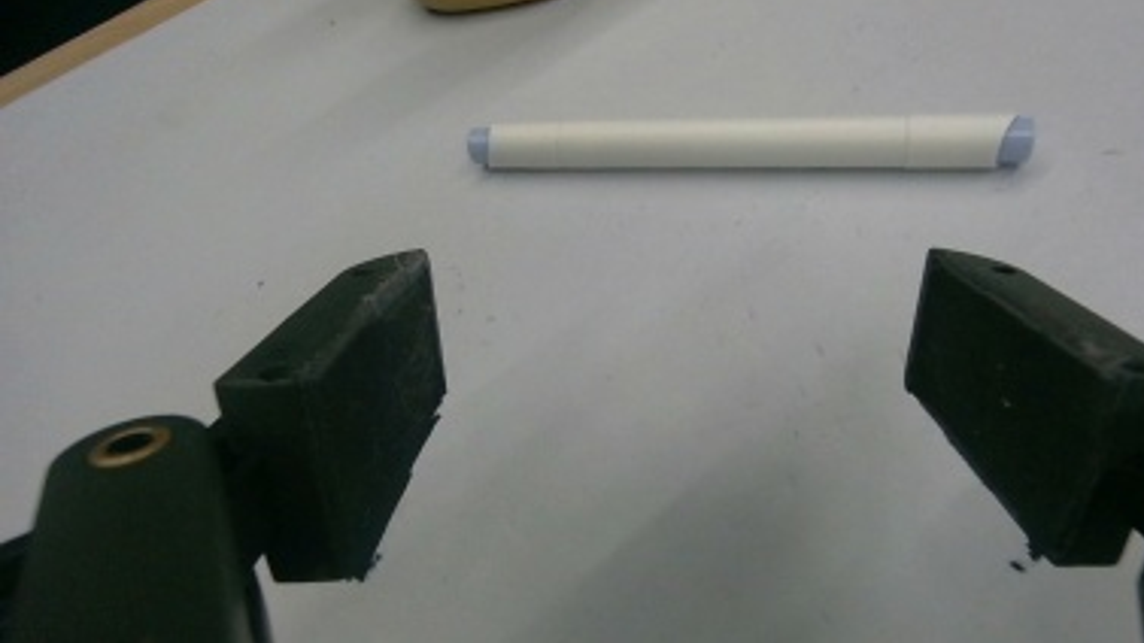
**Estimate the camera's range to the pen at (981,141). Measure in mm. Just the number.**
155

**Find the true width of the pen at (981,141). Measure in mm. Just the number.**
12

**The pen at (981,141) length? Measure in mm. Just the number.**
147

